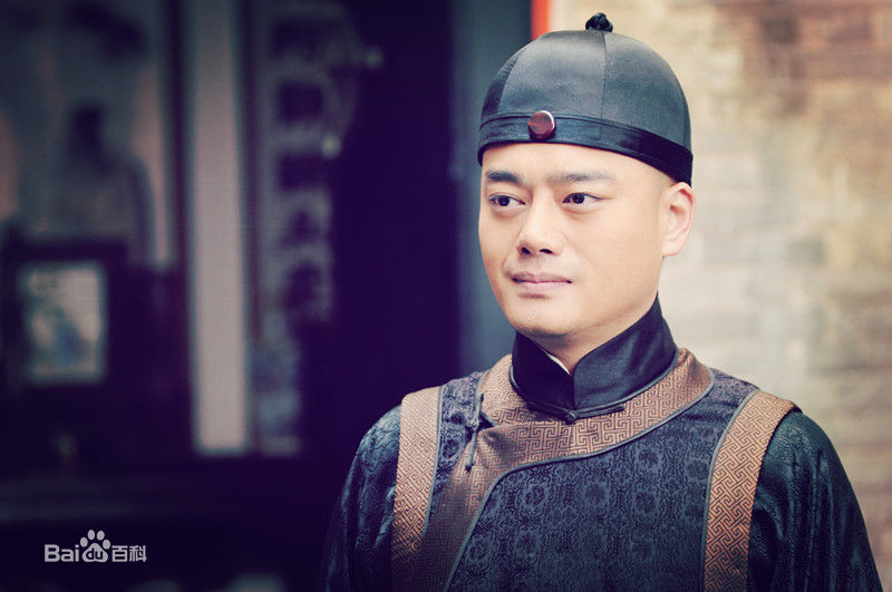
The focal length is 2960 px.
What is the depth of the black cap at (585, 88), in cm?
256.4
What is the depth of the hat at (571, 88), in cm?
256.4
